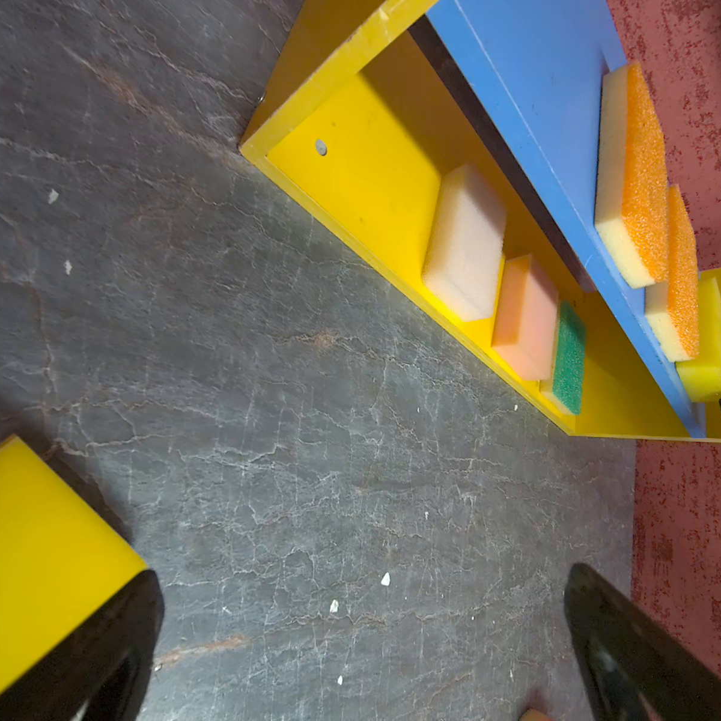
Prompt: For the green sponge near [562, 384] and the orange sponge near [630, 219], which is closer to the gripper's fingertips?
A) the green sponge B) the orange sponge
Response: B) the orange sponge

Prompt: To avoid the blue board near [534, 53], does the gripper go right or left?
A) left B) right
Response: A) left

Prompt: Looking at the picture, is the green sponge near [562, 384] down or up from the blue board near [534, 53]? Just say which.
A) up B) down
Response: B) down

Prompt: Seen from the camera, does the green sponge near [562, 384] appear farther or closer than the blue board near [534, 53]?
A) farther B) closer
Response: A) farther

